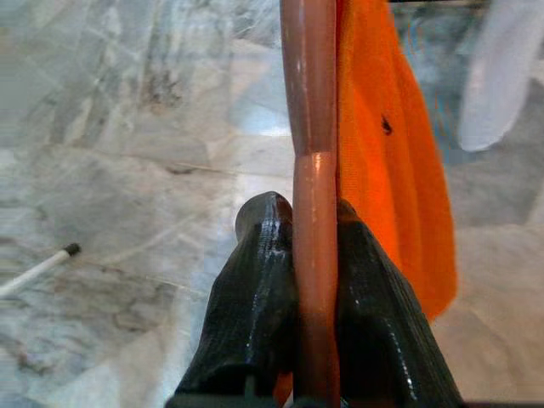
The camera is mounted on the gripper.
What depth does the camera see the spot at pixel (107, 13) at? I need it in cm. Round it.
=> 130cm
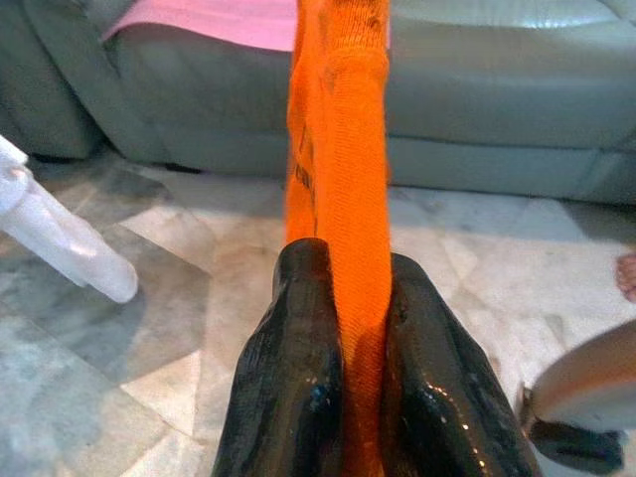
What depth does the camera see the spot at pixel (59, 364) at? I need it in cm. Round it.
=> 82cm
